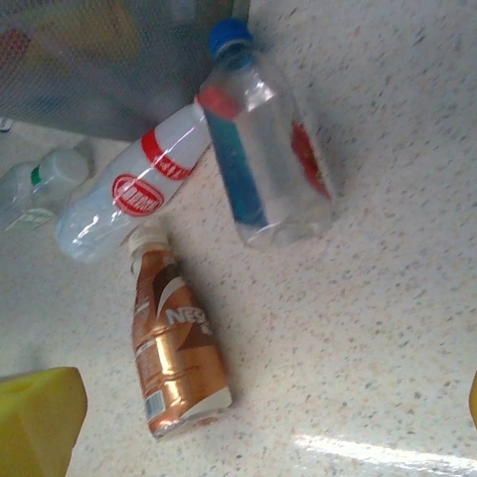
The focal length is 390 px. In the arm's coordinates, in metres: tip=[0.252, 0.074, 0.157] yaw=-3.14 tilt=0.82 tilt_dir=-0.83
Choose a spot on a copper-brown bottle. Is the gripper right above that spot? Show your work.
Copper-brown bottle: at (175, 348)
Where the gripper would land: (436, 329)
Gap right in the picture ≈ -0.158 m
Gap up in the picture ≈ -0.017 m
Picture right, in the arm's axes = (cos(yaw), sin(yaw)) = (cos(-3.14), sin(-3.14)) = (-1.000, -0.002)
Picture up, in the arm's axes = (-sin(yaw), cos(yaw)) = (0.002, -1.000)
Move = gap right * picture right + gap up * picture up = -0.158 * (-1.000, -0.002) + (-0.017) * (0.002, -1.000) = (0.158, 0.017) m
New position = tip + move = (0.252, 0.074) + (0.158, 0.017) = (0.410, 0.091) m
Length of the move = sqrt(0.158^2 + 0.017^2) = 0.159 m
Lined up (within 0.02 m)? 0.159 >= 0.02, so no
